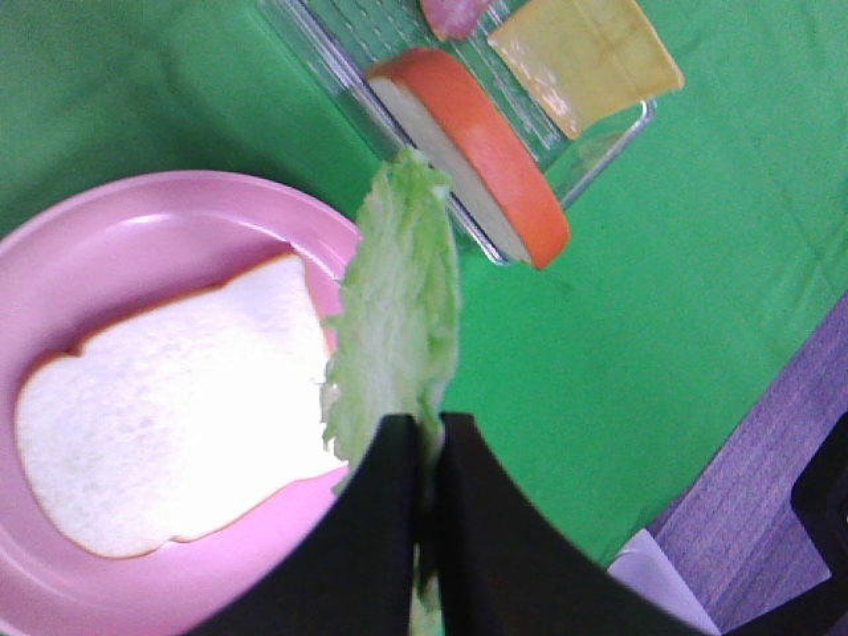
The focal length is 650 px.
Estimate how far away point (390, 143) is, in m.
0.313
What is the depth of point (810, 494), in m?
0.460
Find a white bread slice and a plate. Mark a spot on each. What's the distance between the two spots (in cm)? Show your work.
White bread slice: pixel (180, 418), depth ≈ 27.7 cm
Plate: pixel (130, 244), depth ≈ 28.2 cm
Offset in the image plane ≈ 7.7 cm
Depth offset = 28.2 - 27.7 = 0.5 cm
Straight-line distance = √(offset in the image plane² + depth offset²) = √(7.7² + 0.5²) = 7.7 cm
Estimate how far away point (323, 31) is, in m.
0.284
